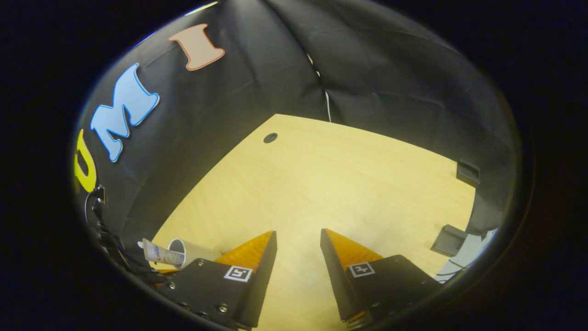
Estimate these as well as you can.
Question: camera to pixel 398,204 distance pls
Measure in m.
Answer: 0.234 meters

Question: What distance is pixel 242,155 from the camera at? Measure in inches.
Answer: 21.8 inches

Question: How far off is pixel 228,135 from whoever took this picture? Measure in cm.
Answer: 57.1 centimeters

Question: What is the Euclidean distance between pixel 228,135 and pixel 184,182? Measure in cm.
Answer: 29.6 centimeters

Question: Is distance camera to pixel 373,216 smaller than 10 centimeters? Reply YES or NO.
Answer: NO

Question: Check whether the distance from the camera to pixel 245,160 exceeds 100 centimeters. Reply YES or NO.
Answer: NO

